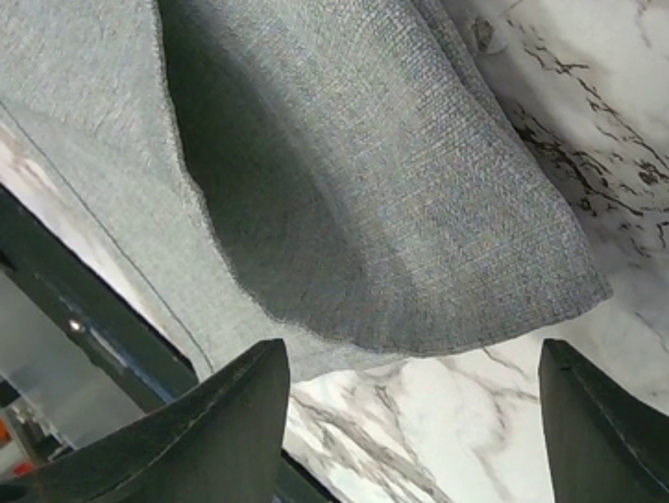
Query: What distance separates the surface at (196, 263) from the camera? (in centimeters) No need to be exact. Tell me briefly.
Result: About 30 centimetres.
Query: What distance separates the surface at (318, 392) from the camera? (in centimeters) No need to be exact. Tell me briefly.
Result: About 30 centimetres.
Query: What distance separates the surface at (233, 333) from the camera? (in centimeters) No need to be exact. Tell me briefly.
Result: About 32 centimetres.
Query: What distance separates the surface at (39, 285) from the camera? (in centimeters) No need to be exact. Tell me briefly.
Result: About 51 centimetres.
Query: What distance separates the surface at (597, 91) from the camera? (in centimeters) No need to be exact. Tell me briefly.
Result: About 13 centimetres.
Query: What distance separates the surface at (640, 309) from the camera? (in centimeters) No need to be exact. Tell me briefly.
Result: About 15 centimetres.
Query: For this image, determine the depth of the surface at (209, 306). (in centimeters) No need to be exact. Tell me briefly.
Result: Estimated at 32 centimetres.
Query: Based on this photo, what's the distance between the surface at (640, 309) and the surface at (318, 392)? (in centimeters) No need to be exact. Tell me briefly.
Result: Looks like 17 centimetres.
